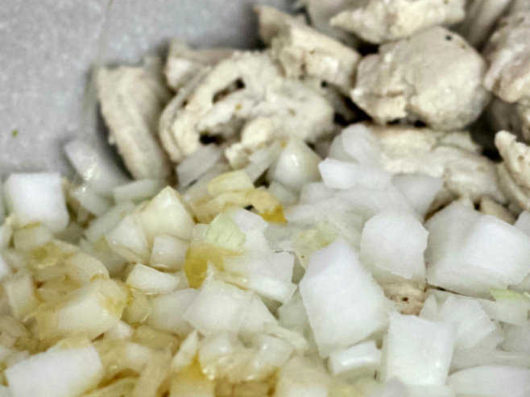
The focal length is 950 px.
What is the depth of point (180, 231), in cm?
15.6
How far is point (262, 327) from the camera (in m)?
0.140
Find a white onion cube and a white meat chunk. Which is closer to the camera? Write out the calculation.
White onion cube: at (341, 299), depth ≈ 13.9 cm
White meat chunk: at (243, 108), depth ≈ 17.2 cm
Compare the depths: 13.9 < 17.2
Closer to the camera: white onion cube
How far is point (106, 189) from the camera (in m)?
0.174
